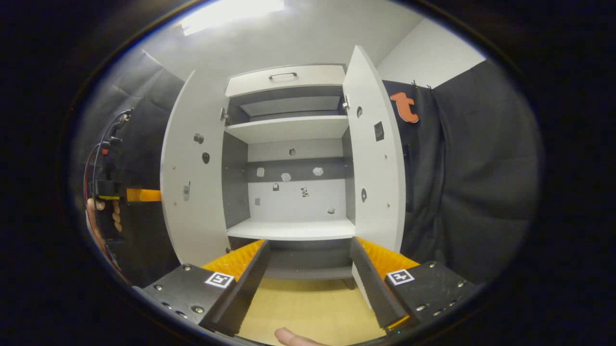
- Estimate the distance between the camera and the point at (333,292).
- 468 mm.
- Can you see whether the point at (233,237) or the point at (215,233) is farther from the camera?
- The point at (233,237).
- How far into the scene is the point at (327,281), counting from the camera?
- 556 mm.
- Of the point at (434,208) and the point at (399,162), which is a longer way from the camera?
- The point at (434,208).
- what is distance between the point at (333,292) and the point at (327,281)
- 91 mm.
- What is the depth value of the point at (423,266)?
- 65 mm.
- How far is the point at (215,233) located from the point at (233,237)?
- 117 mm.
